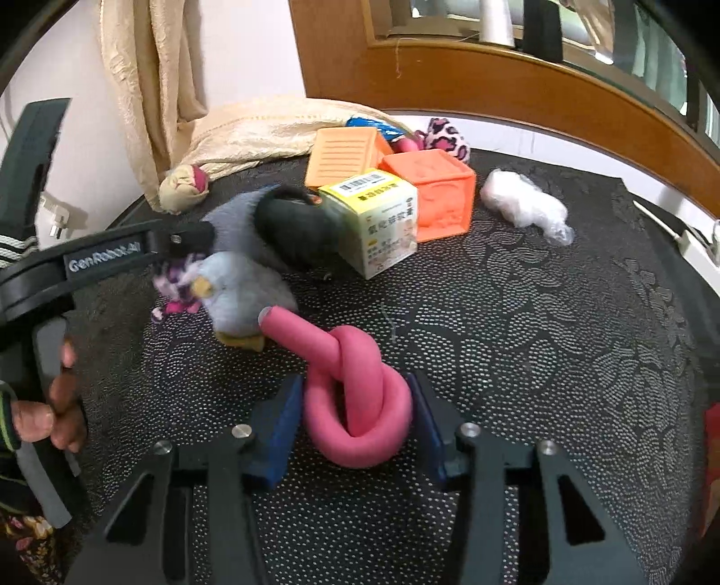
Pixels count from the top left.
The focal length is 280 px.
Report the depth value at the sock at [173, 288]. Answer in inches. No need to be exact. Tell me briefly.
The sock at [173, 288] sits 6 inches from the camera.
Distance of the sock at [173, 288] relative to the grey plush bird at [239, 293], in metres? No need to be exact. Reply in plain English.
Straight-line distance, the grey plush bird at [239, 293] to the sock at [173, 288]: 0.06 metres.
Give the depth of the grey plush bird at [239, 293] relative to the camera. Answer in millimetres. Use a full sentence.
Looking through the camera, the grey plush bird at [239, 293] is about 131 millimetres away.
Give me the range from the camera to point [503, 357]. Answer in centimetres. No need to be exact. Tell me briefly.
The camera is separated from point [503, 357] by 13 centimetres.
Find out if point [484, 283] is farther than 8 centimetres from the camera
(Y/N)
Y
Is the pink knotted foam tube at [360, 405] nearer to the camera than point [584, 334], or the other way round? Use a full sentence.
Checking point [584, 334] against the pink knotted foam tube at [360, 405], the one with less depth is the pink knotted foam tube at [360, 405].
